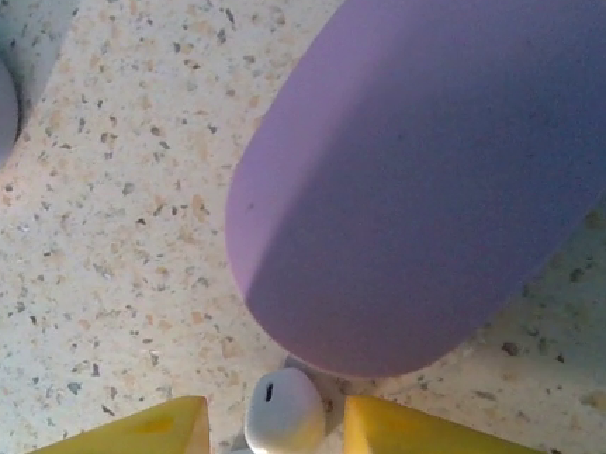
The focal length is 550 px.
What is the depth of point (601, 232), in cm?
8.0
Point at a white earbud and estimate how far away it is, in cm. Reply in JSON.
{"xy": [286, 412], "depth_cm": 10.0}
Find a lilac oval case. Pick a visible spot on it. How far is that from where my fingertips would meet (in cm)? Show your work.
Where the fingertips would meet: pixel (275, 425), depth ≈ 9.3 cm
Lilac oval case: pixel (445, 131), depth ≈ 6.5 cm
Forward = object depth - fingertip depth = 6.5 - 9.3 = -2.8 cm
Right of the fingertips ≈ 1.9 cm
Down from the fingertips ≈ -4.5 cm
Total distance = √(forward² + right² + down²) = √((-2.8)² + 1.9² + (-4.5)²) = 5.6 cm
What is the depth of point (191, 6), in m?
0.112
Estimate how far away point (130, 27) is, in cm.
12.0
